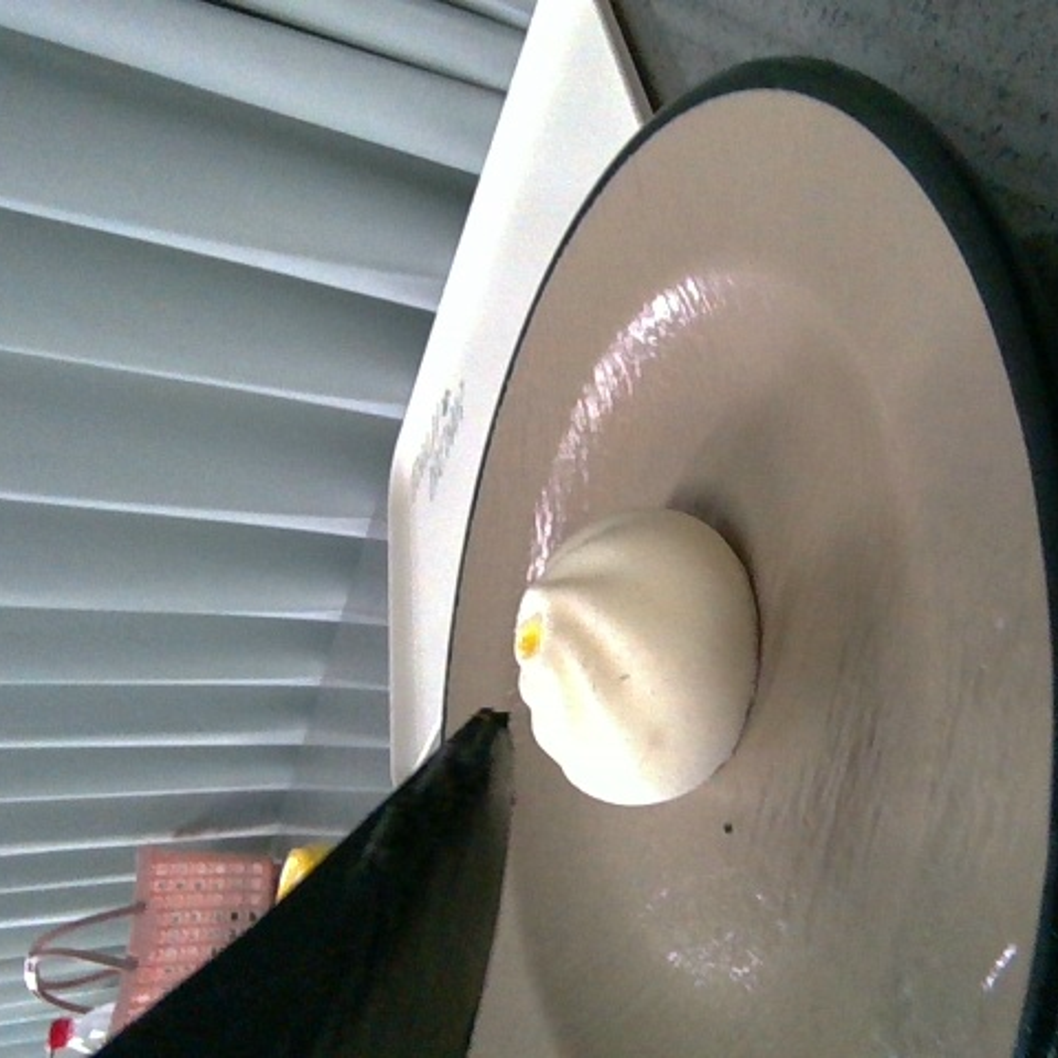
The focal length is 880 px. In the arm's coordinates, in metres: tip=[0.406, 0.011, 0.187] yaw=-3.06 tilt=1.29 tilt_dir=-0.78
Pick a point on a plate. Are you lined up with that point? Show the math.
Plate: pixel (779, 347)
Going straight down, the gripper lands at: (930, 745)
Offset right in the picture ~ -0.035 m
Offset up in the picture ~ 0.074 m
Picture right, in the arm's axes = (cos(yaw), sin(yaw)) = (cos(-3.06), sin(-3.06)) = (-0.997, -0.082)
Picture up, in the arm's axes = (-sin(yaw), cos(yaw)) = (0.082, -0.997)
Move = offset right * picture right + offset up * picture up = -0.035 * (-0.997, -0.082) + 0.074 * (0.082, -0.997) = (0.041, -0.071) m
Goal = tip + move = (0.406, 0.011) + (0.041, -0.071) = (0.447, -0.060) m
Length of the move = sqrt(0.041**2 + (-0.071)**2) = 0.082 m
Lined up (within 0.02 m)? 0.082 >= 0.02, so no
